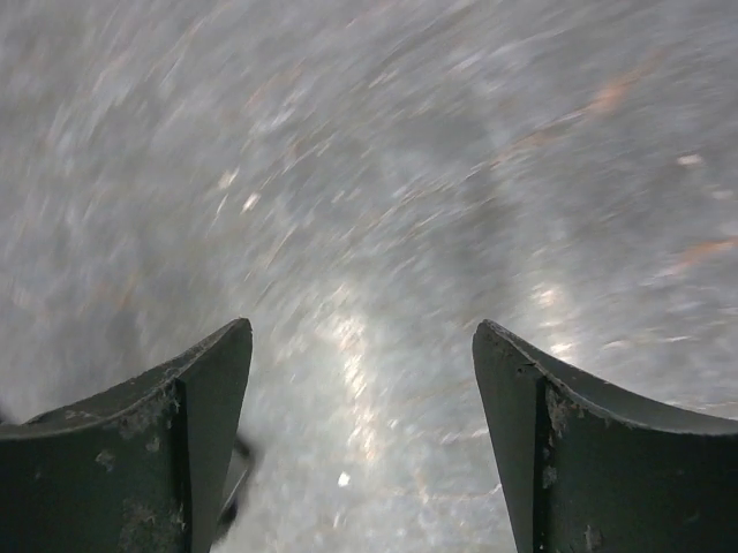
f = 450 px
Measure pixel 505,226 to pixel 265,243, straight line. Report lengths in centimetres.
16.0 centimetres
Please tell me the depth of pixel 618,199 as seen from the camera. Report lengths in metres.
0.255 metres
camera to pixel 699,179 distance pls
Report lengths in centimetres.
24.4 centimetres
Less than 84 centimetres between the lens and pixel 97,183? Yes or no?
Yes
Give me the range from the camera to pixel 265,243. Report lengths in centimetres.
31.5 centimetres
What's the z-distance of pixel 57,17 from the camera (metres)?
0.349 metres
